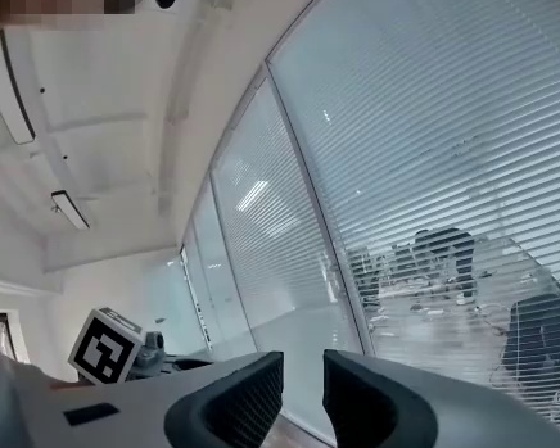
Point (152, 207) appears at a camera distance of 393cm.
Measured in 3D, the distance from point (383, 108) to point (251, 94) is 97cm.
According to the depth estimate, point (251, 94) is 121cm from the camera.
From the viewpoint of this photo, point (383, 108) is 55cm away.
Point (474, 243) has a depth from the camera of 36cm.
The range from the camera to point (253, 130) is 120cm.
